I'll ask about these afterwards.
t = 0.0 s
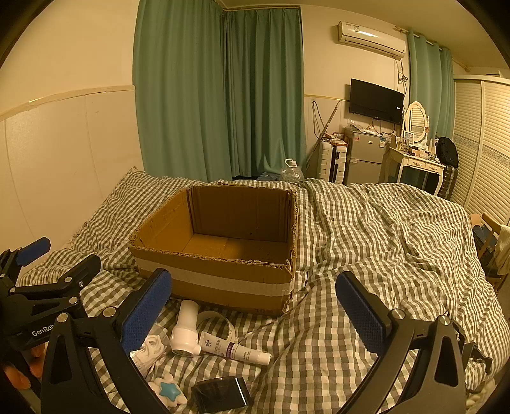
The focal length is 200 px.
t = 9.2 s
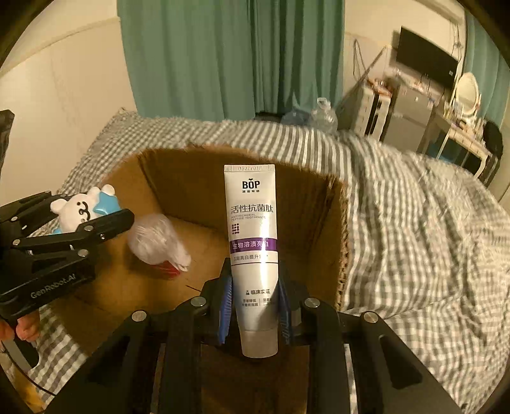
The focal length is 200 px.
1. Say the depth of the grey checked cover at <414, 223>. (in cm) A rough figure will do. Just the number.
29
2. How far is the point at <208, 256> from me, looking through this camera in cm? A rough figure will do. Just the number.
28
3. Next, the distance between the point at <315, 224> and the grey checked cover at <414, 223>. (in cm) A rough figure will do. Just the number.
25
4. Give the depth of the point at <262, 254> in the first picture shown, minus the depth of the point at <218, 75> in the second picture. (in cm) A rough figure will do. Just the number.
-76
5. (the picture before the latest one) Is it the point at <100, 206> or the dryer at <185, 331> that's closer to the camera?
dryer at <185, 331>
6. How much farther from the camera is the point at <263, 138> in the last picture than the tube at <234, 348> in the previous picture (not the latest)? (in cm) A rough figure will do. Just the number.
22
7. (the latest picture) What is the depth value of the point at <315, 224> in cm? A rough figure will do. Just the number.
22
